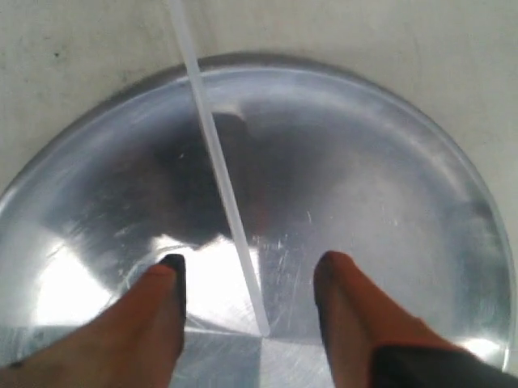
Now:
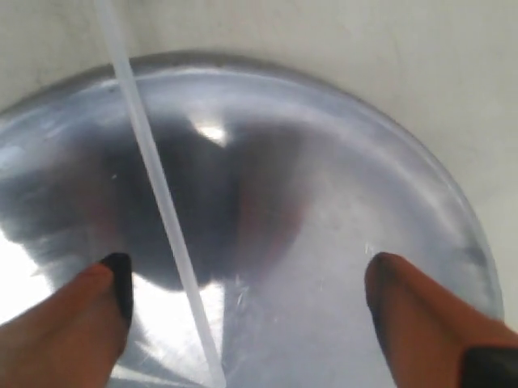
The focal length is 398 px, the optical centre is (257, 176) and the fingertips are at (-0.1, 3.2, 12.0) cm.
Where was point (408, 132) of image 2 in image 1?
[426, 116]
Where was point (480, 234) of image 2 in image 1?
[488, 196]
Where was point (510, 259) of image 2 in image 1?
out of view
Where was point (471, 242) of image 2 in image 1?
[481, 205]
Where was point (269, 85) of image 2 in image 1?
[304, 78]
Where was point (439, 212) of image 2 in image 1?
[454, 184]
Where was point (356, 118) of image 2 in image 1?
[377, 104]
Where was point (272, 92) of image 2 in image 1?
[306, 84]
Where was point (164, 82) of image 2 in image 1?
[221, 79]
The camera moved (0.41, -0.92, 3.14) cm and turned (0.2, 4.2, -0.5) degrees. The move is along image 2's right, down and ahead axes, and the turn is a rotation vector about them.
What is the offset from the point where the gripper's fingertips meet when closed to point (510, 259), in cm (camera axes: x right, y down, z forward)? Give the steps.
Same point in image 1: out of view, so can't triangulate
Depth by eye ≈ 18.4 cm
Right of the camera ≈ 11.5 cm
Down from the camera ≈ 3.8 cm
From the fingertips = (right, down, depth) − fingertips = (11.5, 3.8, 18.4) − (-0.1, 3.2, 12.0) = (11.6, 0.6, 6.4) cm
Between the fingers? no
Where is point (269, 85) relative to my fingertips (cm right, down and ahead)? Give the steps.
Same point in image 1: (304, 78)
Lens distortion: small
Corrected for the turn = (304, 78) rotated by (-0.2, -4.2, 0.5) degrees = (275, 80)
Shift in x = 275 − 269 = 6 px, too small to triangulate
Depth by eye ≈ 13.9 cm
Right of the camera = (x − centre x) × depth ÷ focal length = (269 − 257) × 13.9 ÷ 398 = 0.4 cm
Down from the camera = (y − centre y) × depth ÷ focal length = (85 − 176) × 13.9 ÷ 398 = -3.2 cm
From the fingertips = (right, down, depth) − fingertips = (0.4, -3.2, 13.9) − (-0.1, 3.2, 12.0) = (0.5, -6.4, 1.9) cm
Between the fingers? no
